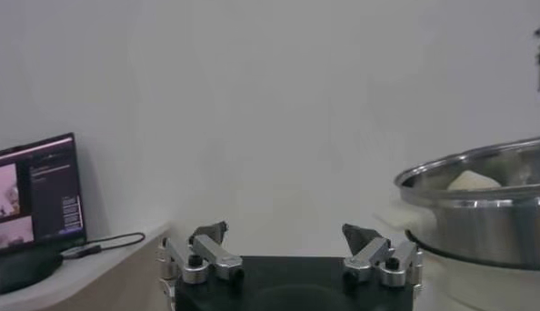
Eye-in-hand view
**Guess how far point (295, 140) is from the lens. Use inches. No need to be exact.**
Approximately 27 inches.

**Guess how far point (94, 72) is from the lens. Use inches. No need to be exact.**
Approximately 28 inches.

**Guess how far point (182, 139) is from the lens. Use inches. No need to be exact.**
Approximately 27 inches.

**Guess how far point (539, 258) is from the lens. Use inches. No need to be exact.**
Approximately 10 inches.

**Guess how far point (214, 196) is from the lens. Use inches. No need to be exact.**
Approximately 27 inches.

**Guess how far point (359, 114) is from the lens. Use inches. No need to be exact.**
Approximately 26 inches.

